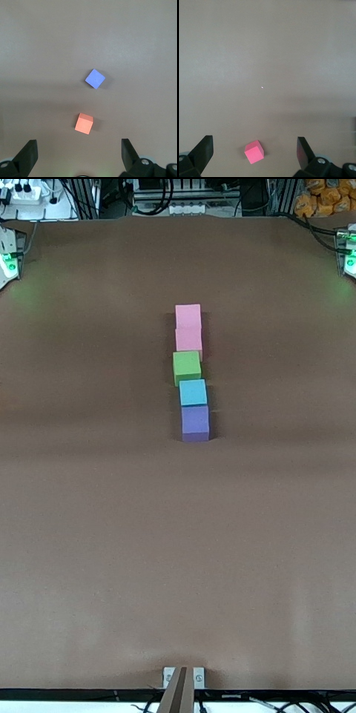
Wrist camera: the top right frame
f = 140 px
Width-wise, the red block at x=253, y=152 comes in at 7.5 cm.
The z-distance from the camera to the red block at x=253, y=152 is 58.3 cm.
